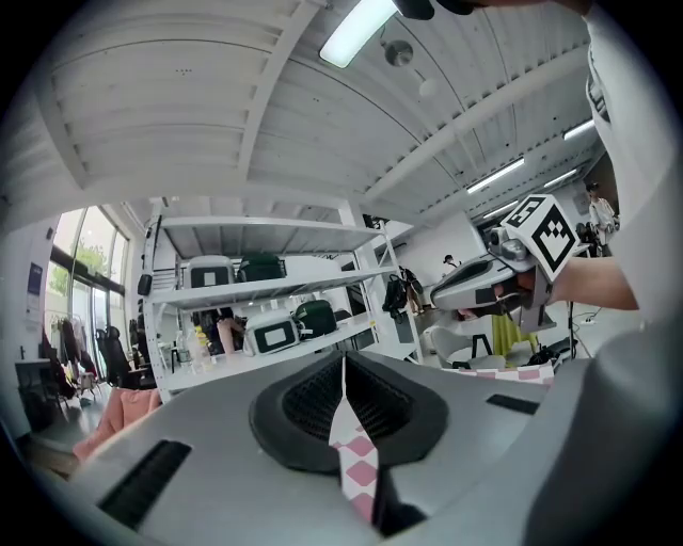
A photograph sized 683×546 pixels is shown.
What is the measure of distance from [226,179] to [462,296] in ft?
6.978

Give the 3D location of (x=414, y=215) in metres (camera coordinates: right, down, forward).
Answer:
(1.799, -1.419, 3.739)

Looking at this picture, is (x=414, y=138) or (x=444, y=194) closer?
(x=414, y=138)

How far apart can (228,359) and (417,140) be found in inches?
118.14

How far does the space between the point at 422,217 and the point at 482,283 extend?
456.7cm

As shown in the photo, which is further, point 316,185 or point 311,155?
point 316,185

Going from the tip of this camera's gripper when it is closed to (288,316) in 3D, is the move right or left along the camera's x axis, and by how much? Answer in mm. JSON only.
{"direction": "left", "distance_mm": 357}

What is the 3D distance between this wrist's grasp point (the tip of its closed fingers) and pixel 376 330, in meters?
2.103

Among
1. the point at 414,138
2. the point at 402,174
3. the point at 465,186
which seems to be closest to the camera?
the point at 414,138

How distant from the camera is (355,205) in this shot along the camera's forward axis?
2378 millimetres

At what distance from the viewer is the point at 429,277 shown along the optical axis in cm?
465.7

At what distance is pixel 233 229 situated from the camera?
0.966 metres

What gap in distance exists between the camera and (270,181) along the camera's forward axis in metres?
1.656

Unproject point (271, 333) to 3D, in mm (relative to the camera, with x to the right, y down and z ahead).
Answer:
(-429, 368, 887)

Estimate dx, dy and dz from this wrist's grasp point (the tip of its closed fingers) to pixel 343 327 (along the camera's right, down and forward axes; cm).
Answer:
(-0.8, 38.1, 110.1)

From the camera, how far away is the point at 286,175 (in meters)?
1.832

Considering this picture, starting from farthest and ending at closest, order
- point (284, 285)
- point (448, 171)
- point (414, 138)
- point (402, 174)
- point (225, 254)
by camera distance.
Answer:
point (448, 171) → point (402, 174) → point (414, 138) → point (225, 254) → point (284, 285)

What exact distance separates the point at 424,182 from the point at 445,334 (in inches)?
110.76

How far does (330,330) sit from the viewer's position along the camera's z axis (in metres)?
1.136

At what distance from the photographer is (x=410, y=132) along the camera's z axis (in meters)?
1.536

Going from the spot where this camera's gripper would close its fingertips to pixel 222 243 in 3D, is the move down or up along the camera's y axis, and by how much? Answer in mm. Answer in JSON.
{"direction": "up", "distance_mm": 278}

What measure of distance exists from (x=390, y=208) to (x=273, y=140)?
2.455 metres

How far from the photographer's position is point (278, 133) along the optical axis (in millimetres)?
1261

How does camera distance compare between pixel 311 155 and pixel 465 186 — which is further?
pixel 465 186

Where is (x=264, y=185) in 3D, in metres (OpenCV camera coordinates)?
(-0.896, -0.992, 1.593)

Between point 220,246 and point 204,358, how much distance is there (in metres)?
0.859

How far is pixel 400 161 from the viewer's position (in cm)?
199.3
